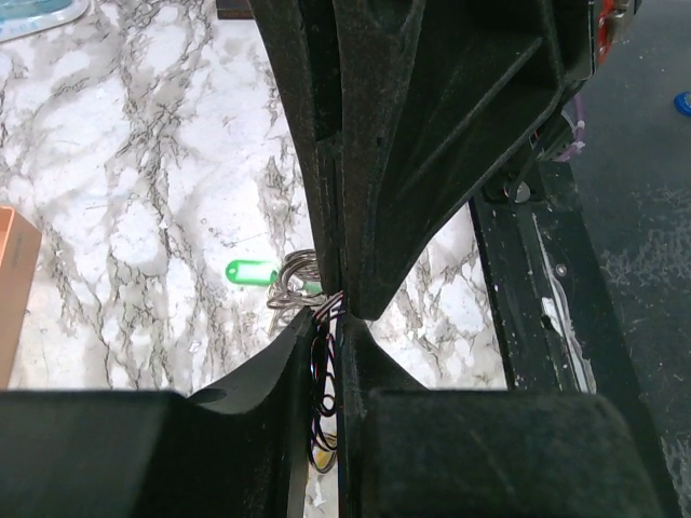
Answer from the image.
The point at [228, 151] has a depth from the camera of forty-four centimetres.
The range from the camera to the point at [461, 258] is forty-three centimetres.
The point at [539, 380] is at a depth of thirty-nine centimetres.
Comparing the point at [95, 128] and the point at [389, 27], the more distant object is the point at [95, 128].
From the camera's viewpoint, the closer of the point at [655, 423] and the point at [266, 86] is the point at [655, 423].
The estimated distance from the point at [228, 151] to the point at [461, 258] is twenty-six centimetres.
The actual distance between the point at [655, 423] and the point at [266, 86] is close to fifty-two centimetres.
